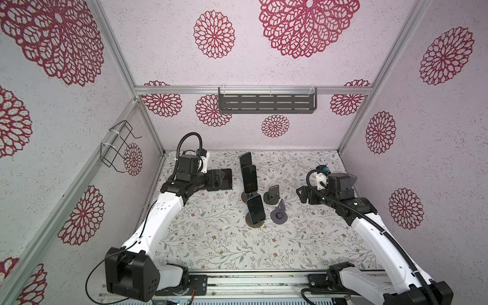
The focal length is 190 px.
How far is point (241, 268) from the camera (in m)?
0.797
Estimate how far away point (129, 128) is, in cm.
86.5
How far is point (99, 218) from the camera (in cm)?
74.3
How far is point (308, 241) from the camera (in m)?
0.872
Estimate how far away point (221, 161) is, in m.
1.188
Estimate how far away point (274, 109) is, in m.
0.956
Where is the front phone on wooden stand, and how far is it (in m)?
(255, 206), 0.826 m
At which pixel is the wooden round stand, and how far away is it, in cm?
(259, 223), 91.4 cm
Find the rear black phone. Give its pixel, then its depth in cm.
(246, 159), 100.5 cm
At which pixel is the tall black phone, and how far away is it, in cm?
(250, 179), 95.0 cm
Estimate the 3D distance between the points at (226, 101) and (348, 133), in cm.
76.3
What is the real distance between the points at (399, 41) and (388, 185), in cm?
61.6
